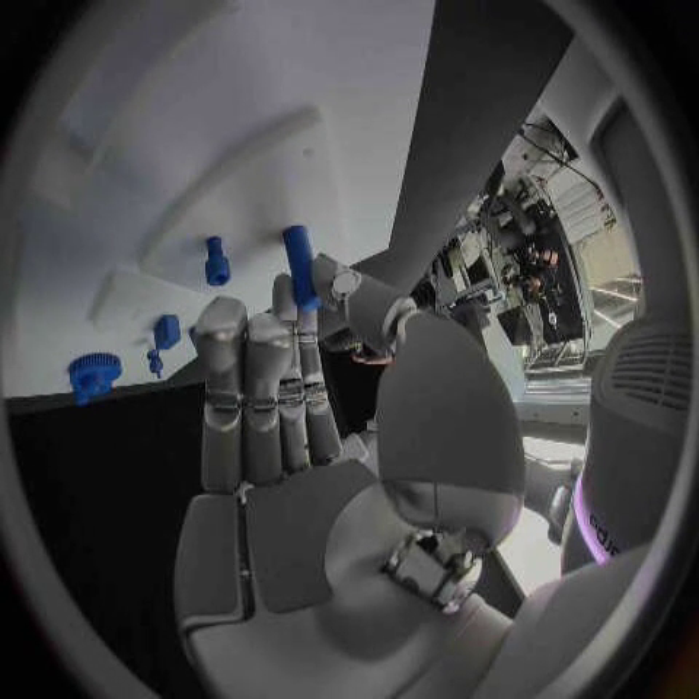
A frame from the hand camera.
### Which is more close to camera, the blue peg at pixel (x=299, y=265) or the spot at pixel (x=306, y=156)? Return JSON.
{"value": "spot at pixel (x=306, y=156)"}

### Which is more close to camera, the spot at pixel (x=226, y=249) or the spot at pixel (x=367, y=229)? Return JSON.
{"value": "spot at pixel (x=226, y=249)"}

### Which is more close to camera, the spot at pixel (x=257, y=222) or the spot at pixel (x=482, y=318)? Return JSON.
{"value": "spot at pixel (x=257, y=222)"}

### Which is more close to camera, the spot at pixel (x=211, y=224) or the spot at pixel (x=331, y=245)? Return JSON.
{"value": "spot at pixel (x=211, y=224)"}

